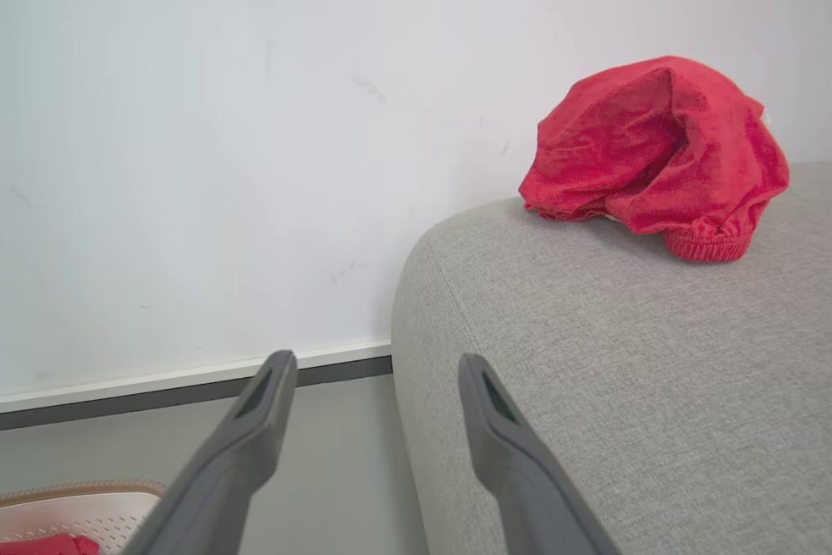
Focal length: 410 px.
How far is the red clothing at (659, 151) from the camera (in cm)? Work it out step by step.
Real span ≈ 15.8 cm
Edge pixels: (546, 118), (785, 188)
Apparent span = √((785 − 546)² + (188 − 118)²) = 249 px
Distance from the camera = focal length × real span ÷ apparent span = 410 × 15.8 ÷ 249 = 26.0 cm
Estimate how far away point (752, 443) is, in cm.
16.4
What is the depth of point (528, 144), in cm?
51.1
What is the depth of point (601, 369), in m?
0.212
